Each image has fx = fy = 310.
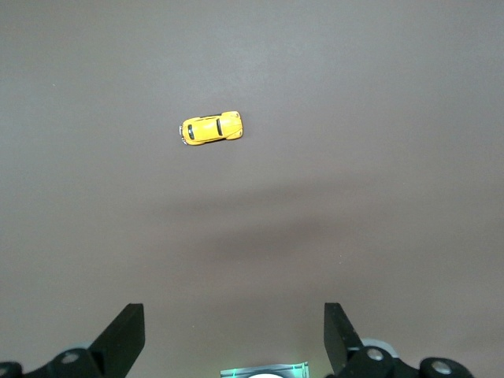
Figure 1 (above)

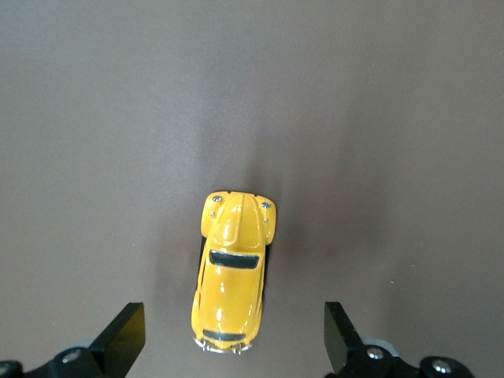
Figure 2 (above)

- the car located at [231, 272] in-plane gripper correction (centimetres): left 0.3, then up 1.4
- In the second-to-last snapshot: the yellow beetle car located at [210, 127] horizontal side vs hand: left
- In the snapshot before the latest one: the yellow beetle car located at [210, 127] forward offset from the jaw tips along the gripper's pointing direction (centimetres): 36.8
